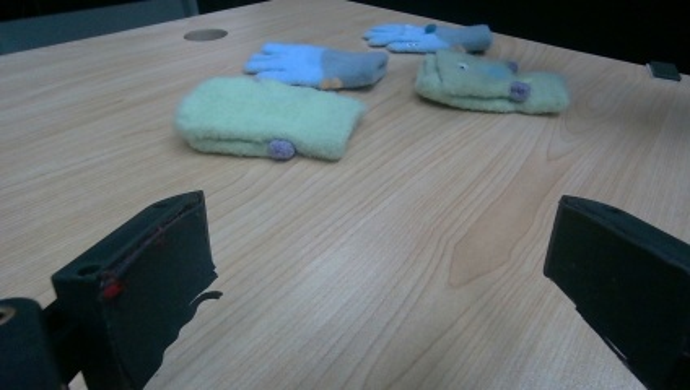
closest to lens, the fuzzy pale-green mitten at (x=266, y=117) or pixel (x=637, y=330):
Pixel (x=637, y=330)
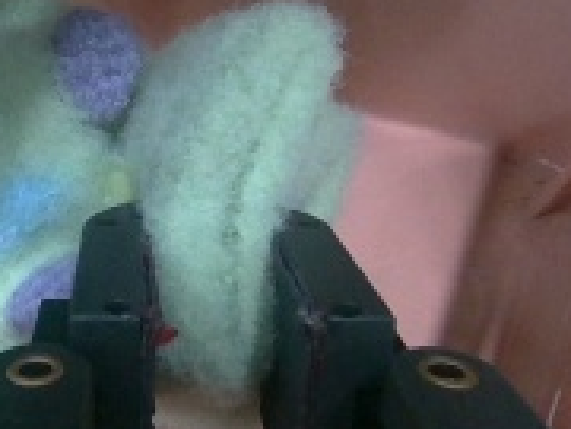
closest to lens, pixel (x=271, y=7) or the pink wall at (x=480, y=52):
Pixel (x=271, y=7)
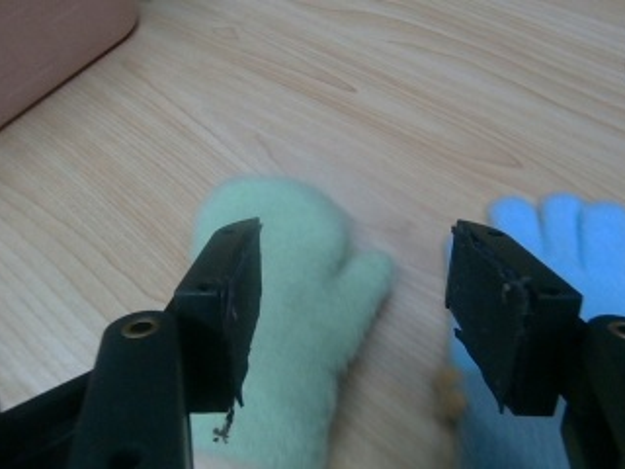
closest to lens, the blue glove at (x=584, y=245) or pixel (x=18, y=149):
The blue glove at (x=584, y=245)
